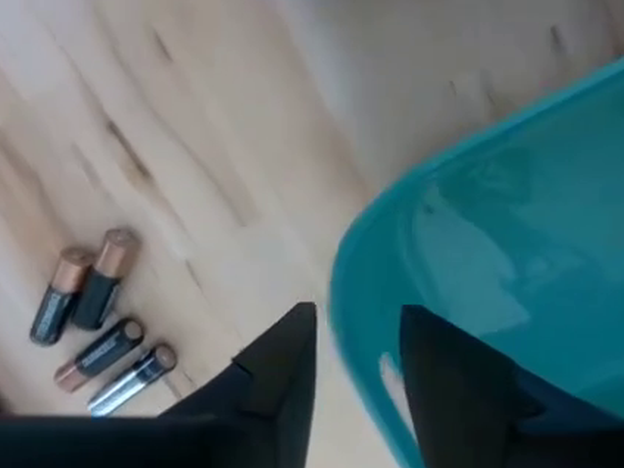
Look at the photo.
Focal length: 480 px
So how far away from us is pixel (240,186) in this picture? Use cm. approximately 19 cm
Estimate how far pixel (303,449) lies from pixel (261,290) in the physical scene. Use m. approximately 0.12 m
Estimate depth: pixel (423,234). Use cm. approximately 18 cm
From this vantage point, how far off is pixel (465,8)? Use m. approximately 0.16 m
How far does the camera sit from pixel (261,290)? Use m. approximately 0.21 m
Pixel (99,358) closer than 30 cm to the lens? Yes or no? yes
